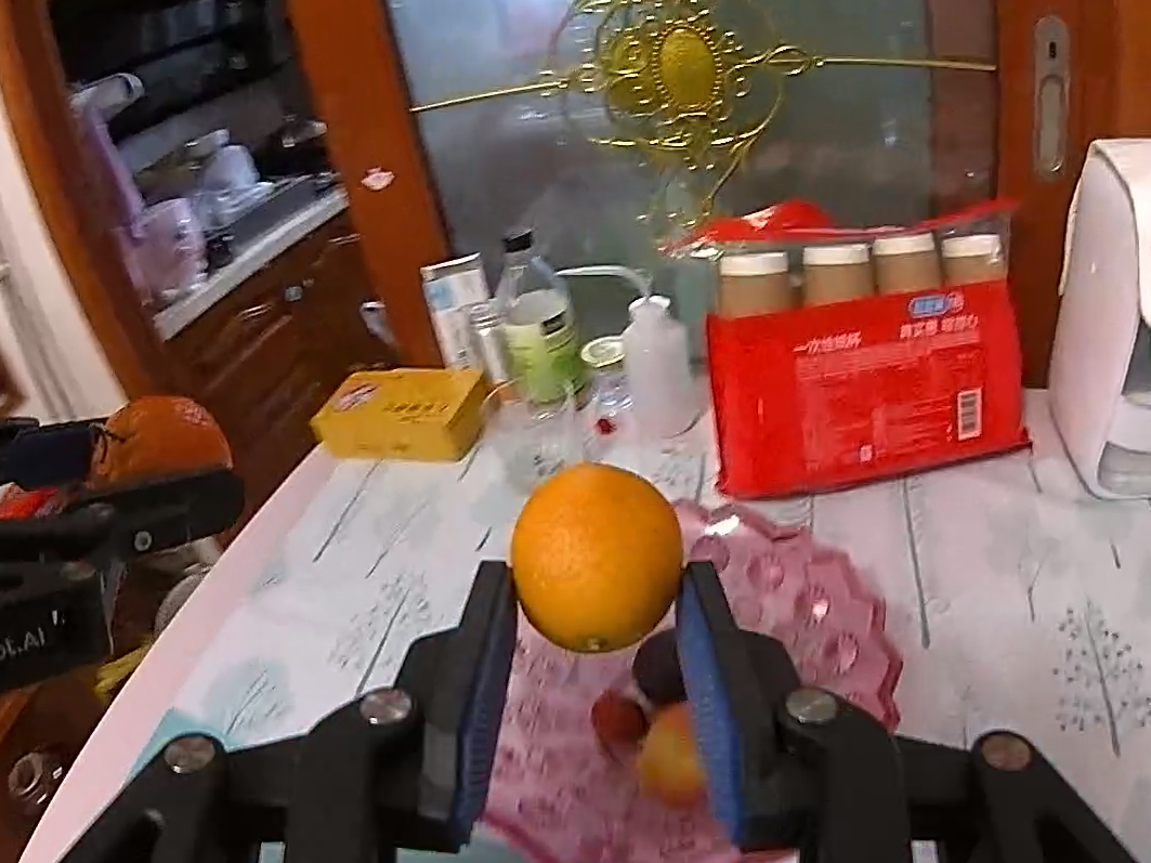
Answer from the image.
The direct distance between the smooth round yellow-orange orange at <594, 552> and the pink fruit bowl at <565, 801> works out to 0.31 metres.
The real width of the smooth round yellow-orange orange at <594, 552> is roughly 0.03 metres.
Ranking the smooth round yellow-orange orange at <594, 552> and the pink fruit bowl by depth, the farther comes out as the pink fruit bowl.
